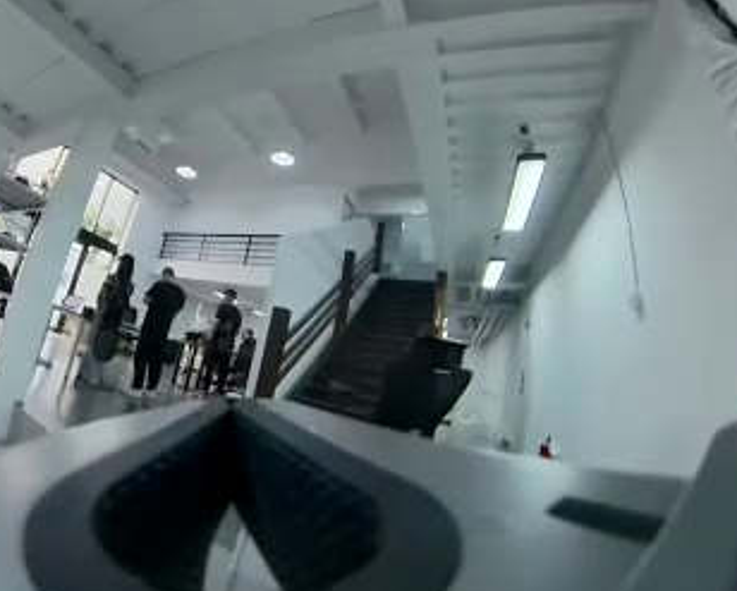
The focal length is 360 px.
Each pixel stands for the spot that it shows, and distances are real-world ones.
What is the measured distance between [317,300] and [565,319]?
2.724 metres

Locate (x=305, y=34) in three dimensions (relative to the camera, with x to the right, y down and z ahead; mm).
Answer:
(-258, -1412, 1648)

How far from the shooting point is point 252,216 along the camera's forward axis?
199.45 inches

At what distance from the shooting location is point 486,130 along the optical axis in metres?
2.588

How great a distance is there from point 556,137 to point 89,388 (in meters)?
4.864

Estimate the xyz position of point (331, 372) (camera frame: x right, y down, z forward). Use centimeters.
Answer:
(-44.9, 99.0, 475.1)

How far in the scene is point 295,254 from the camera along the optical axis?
3.914 metres

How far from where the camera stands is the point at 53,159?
3.048m

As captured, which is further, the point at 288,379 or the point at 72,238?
the point at 288,379

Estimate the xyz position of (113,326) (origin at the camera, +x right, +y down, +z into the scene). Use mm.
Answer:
(-2706, 452, 3309)

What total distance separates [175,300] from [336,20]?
3409 mm

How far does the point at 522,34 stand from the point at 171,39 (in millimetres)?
2141

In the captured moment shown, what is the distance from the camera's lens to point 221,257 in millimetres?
5108

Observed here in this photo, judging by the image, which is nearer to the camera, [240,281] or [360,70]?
[360,70]

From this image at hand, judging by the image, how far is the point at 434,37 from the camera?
1.565 m

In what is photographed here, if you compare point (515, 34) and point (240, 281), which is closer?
point (515, 34)

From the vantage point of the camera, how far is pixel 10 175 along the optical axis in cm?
155.1

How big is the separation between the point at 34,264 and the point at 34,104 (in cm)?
181.2

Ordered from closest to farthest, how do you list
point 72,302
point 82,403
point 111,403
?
point 82,403, point 111,403, point 72,302

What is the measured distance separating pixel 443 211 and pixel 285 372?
2.275 meters

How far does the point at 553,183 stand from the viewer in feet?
10.593

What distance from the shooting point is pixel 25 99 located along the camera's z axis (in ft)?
6.506

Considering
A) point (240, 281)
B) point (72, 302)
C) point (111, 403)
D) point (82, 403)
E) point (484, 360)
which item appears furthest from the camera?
point (484, 360)
